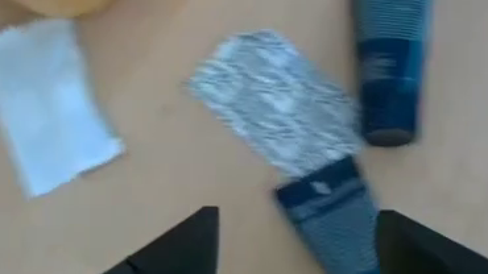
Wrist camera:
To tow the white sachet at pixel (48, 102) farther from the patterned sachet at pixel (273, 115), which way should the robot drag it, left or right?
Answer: Left
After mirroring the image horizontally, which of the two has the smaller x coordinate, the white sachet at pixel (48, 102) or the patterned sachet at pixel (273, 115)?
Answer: The patterned sachet
